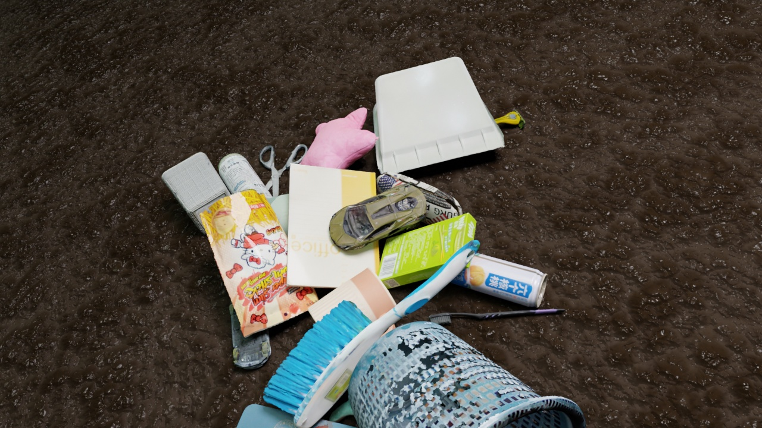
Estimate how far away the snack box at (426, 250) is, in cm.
80.7
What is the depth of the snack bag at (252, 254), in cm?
82.7
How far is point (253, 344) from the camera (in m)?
0.80
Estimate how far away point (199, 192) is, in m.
0.95
